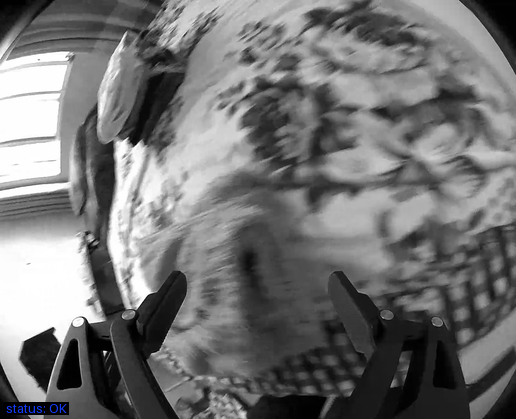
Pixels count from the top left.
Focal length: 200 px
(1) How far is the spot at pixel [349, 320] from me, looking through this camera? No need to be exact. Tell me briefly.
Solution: It's 75 millimetres away.
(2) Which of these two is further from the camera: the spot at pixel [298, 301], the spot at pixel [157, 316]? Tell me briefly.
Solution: The spot at pixel [298, 301] is deeper.
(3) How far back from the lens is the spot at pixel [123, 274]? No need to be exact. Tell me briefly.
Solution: That's 737 millimetres.
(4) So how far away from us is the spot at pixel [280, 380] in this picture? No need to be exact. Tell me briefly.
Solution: Looks like 211 millimetres.
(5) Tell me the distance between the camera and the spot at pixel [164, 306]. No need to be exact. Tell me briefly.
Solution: 77 millimetres.
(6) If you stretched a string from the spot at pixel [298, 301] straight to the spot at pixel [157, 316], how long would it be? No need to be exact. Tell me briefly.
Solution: They're about 142 millimetres apart.
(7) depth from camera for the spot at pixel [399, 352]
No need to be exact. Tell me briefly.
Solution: Its depth is about 40 millimetres.
